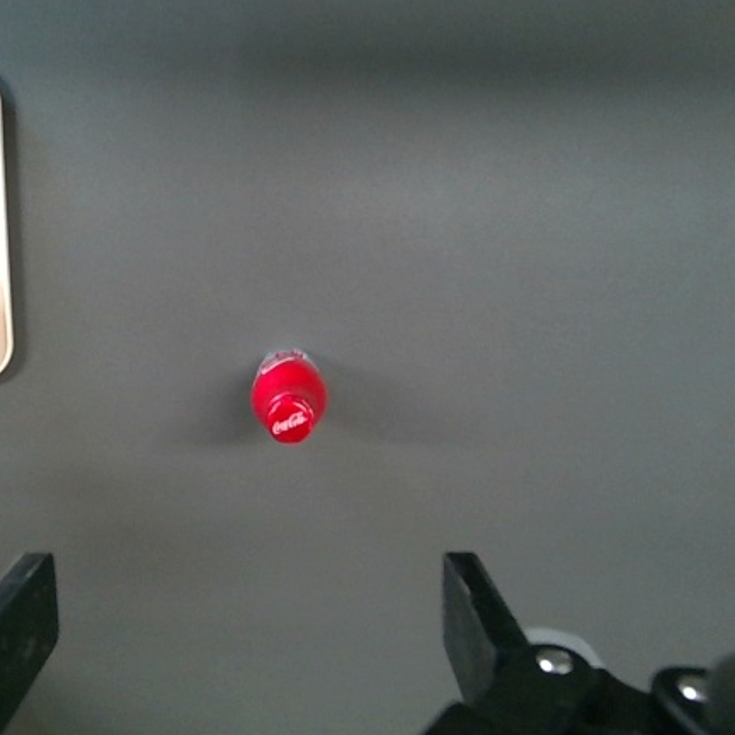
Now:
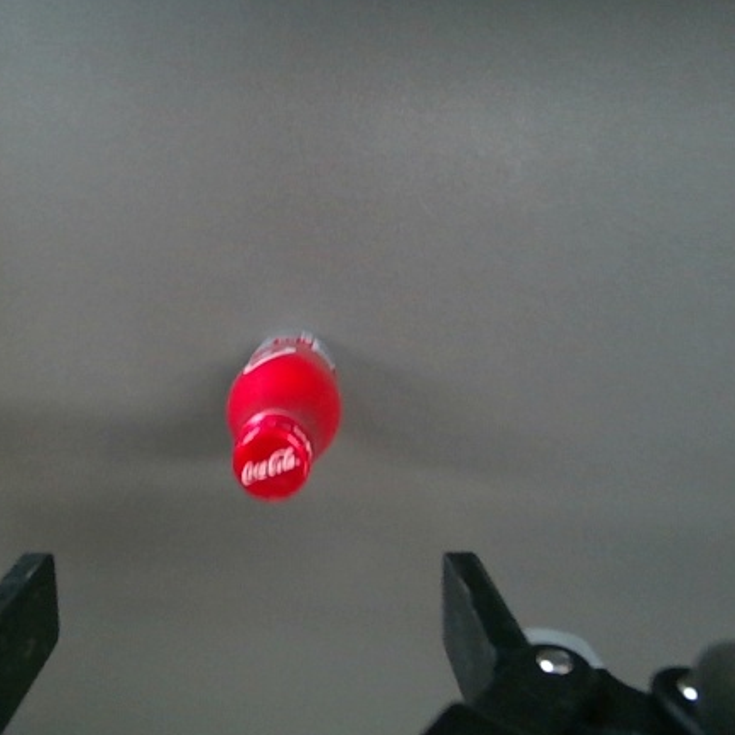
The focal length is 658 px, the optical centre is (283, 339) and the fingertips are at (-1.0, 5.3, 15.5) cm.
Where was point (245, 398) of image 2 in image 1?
[265, 390]
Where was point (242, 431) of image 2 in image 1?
[267, 408]
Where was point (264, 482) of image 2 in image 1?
[287, 432]
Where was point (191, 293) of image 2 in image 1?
[212, 323]
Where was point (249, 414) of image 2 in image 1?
[269, 398]
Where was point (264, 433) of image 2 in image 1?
[284, 405]
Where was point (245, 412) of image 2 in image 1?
[266, 398]
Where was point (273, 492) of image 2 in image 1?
[291, 439]
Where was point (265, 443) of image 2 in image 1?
[288, 412]
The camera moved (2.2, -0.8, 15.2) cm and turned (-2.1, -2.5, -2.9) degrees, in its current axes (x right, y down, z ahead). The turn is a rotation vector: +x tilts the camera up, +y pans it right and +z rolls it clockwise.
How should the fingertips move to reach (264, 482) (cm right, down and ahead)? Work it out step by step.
Match in image 1: (287, 432)
Lens distortion: small
With the camera's turn undone = (287, 432) rotated by (2.1, 2.5, 2.9) degrees = (312, 408)
Disparity in y = 408 - 482 = -74 px
Pixels from centre = 408 - 339 = 69 px
Depth = (focal length × move down - pixels from centre × move ahead) / disparity = (658 × (-0.8) - 69 × 15.2) / (-74) = (-526.4 - 1048.8) / (-74) = -1575.2 / (-74) = 21.3 cm
Right of the camera = (x - centre x) × depth / focal length = (264 - 283) × 21.3 / 658 = -0.6 cm
Down from the camera = (y - centre y) × depth / focal length = (482 - 339) × 21.3 / 658 = 4.6 cm
Offset = (right, down, depth) - fingertips = (-0.6, 4.6, 21.3) - (-1.0, 5.3, 15.5) = (0.4, -0.7, 5.8) cm
Is that point where the fingertips would close? no
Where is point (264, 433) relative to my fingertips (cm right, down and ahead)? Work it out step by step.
Match in image 1: (284, 405)
Lens distortion: small
With the camera's turn undone = (284, 405) rotated by (2.1, 2.5, 2.9) degrees = (310, 381)
Disparity in y = 381 - 433 = -52 px
Pixels from centre = 381 - 339 = 42 px
Depth = (focal length × move down - pixels from centre × move ahead) / disparity = (658 × (-0.8) - 42 × 15.2) / (-52) = (-526.4 - 638.4) / (-52) = -1164.8 / (-52) = 22.4 cm
Right of the camera = (x - centre x) × depth / focal length = (264 - 283) × 22.4 / 658 = -0.6 cm
Down from the camera = (y - centre y) × depth / focal length = (433 - 339) × 22.4 / 658 = 3.2 cm
Offset = (right, down, depth) - fingertips = (-0.6, 3.2, 22.4) - (-1.0, 5.3, 15.5) = (0.4, -2.1, 6.9) cm
Is that point where the fingertips would close? no
